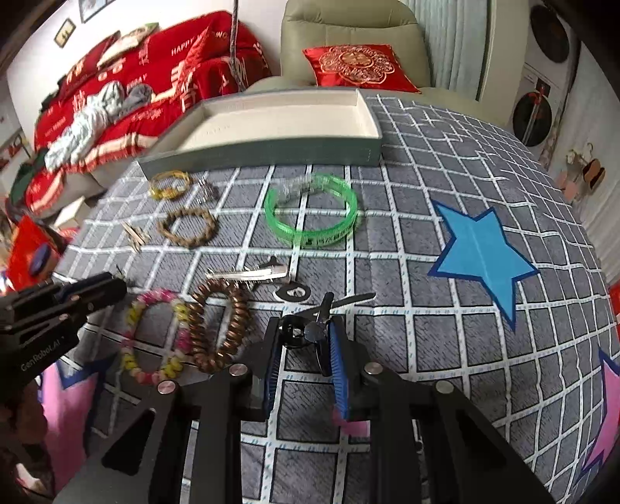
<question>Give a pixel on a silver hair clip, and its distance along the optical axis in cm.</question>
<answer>(252, 273), 16.4 centimeters</answer>
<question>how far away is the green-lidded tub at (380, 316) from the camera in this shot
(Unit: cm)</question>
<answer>Green-lidded tub not visible</answer>
